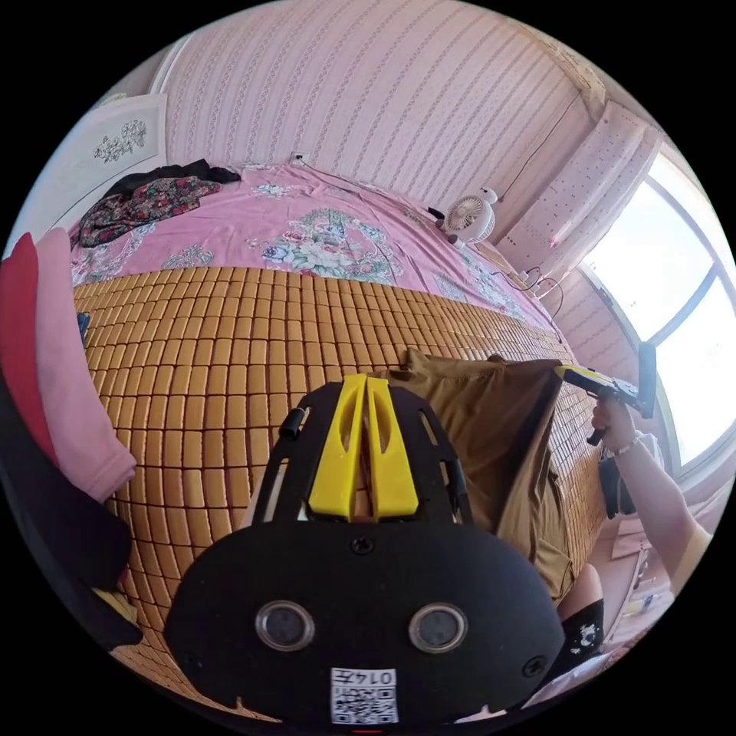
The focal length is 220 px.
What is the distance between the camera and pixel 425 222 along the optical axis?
779 millimetres

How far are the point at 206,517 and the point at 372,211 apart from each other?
0.884 m

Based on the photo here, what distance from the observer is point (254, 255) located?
32.0 cm

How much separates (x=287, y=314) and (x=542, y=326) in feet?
3.178

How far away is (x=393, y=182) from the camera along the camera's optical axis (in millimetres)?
1000

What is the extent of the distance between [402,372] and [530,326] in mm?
673

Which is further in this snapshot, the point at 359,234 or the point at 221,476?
the point at 359,234

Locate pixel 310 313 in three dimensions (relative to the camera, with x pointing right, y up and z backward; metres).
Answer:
(-0.091, 0.088, -0.299)

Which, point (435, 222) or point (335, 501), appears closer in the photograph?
point (335, 501)

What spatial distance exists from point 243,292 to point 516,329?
70.9 cm

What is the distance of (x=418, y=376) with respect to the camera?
1.008 ft

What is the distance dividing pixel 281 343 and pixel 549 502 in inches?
20.68

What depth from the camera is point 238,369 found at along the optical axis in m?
0.215

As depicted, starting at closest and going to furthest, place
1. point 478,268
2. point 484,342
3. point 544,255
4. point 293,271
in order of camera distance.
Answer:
point 293,271 → point 484,342 → point 478,268 → point 544,255

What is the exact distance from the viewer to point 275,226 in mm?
392

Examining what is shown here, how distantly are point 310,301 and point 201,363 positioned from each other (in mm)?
180

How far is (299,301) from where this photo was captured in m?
0.304

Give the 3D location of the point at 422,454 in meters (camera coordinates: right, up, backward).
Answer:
(0.018, -0.030, -0.077)

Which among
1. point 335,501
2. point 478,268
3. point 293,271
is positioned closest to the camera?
point 335,501

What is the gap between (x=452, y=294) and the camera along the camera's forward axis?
19.81 inches

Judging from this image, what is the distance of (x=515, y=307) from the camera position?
69.3 centimetres

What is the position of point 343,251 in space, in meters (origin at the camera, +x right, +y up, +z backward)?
(-0.064, 0.271, -0.427)

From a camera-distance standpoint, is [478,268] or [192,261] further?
[478,268]
